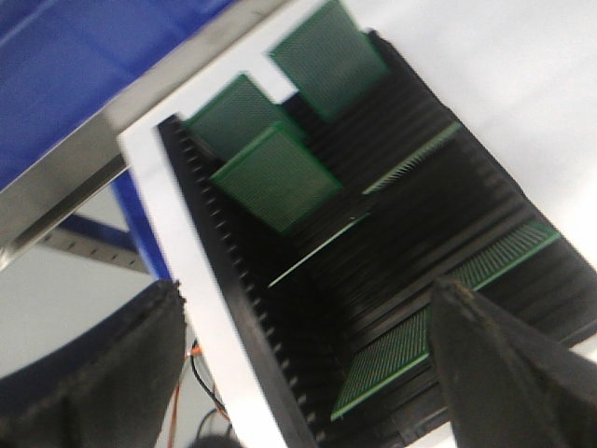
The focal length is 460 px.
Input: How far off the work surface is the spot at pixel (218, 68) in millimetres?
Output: Approximately 0 millimeters
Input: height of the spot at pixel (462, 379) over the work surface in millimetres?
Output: Approximately 223 millimeters
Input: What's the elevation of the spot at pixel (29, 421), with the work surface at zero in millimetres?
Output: Approximately 282 millimeters
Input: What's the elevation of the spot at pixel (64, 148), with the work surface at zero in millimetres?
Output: Approximately 31 millimeters
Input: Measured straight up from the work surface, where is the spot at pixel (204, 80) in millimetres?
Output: Approximately 0 millimeters
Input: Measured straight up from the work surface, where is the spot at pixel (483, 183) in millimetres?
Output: Approximately 35 millimeters
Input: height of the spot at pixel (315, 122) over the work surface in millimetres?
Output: Approximately 30 millimeters
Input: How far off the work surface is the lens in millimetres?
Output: Approximately 328 millimeters
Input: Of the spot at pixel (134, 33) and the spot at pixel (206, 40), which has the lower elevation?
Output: The spot at pixel (206, 40)
